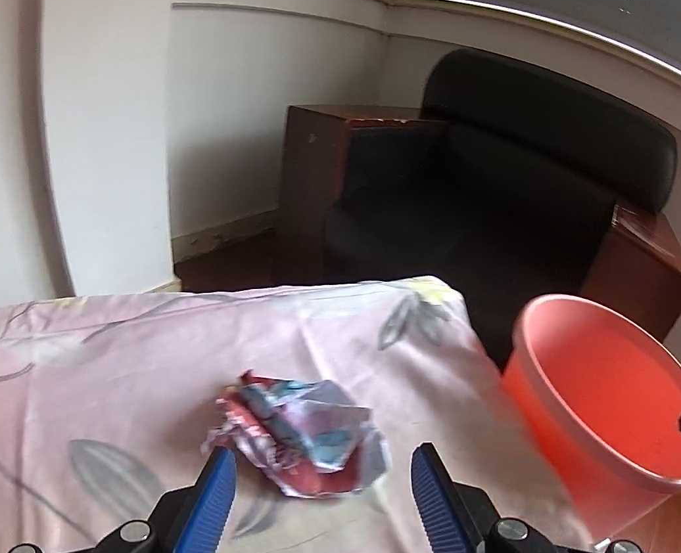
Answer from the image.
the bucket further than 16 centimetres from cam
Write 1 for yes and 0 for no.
1
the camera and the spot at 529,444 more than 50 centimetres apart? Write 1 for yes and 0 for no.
0
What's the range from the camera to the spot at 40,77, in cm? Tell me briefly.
54.9 centimetres from the camera.
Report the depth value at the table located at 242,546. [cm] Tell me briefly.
16.3 centimetres, roughly.
